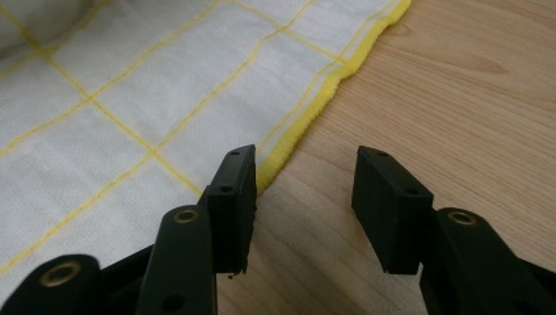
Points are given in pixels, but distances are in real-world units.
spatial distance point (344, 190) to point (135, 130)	9 cm.
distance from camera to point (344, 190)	11 cm.
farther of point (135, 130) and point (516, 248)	Point (135, 130).
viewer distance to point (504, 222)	11 cm.
